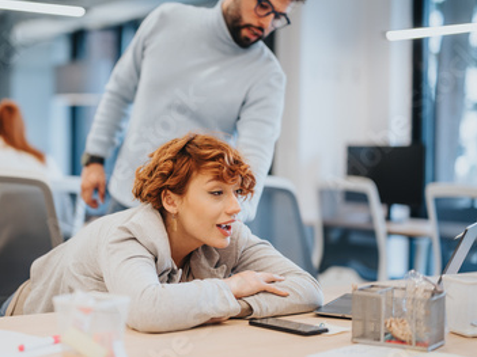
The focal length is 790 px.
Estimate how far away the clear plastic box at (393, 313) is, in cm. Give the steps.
Edge pixels: (351, 317), (445, 317)
Real size across the line of sight ≈ 17.5 cm
Size in the image = 445 - 351 = 94 px
Distance from the camera = focal length · real size / size in the image = 790 · 17.5 / 94 = 147.1 cm
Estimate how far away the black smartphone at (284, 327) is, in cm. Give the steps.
Edge pixels: (248, 320), (327, 332)
Real size across the line of sight ≈ 15.8 cm
Size in the image = √((327 - 248)² + (332 - 320)²) = 80 px
Distance from the camera = focal length · real size / size in the image = 790 · 15.8 / 80 = 156.0 cm
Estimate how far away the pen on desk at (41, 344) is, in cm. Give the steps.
Edge pixels: (17, 349), (60, 338)
Real size across the line of sight ≈ 7.8 cm
Size in the image = √((60 - 17)² + (349 - 338)²) = 44 px
Distance from the camera = focal length · real size / size in the image = 790 · 7.8 / 44 = 140.0 cm
